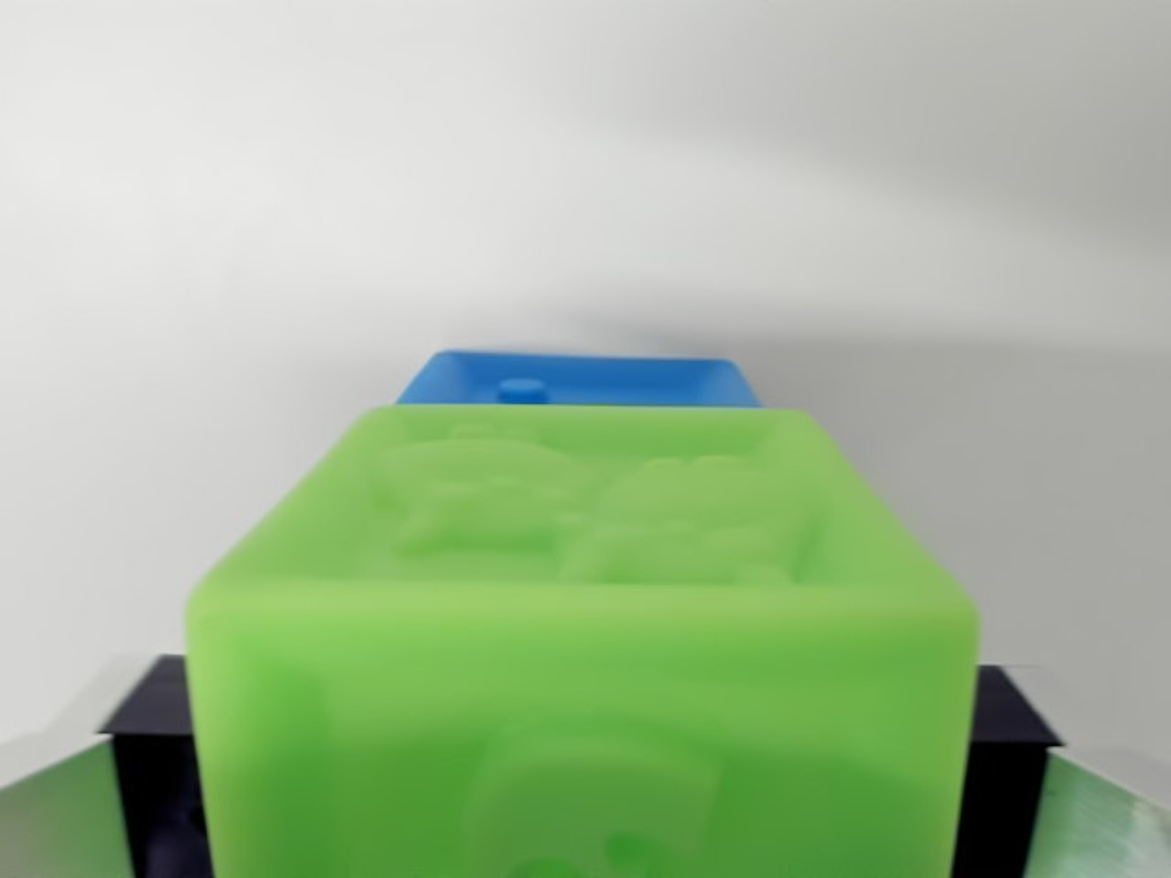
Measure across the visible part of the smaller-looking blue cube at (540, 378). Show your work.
Real size: about 5.4 cm
Endpoints: (416, 377), (745, 381)
Size in pixels = sqrt((745 - 416)^2 + (381 - 377)^2) = 329 px
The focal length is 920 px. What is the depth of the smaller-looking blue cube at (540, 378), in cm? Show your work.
Distance = focal length * real size / size in pixels = 920 * 5.4 / 329 = 15.1 cm
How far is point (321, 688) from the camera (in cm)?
6.9
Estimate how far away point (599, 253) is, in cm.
15.8
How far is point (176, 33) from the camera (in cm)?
14.8
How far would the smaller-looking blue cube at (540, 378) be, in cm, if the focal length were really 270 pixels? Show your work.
Distance = focal length * real size / size in pixels = 270 * 5.4 / 329 = 4.4 cm
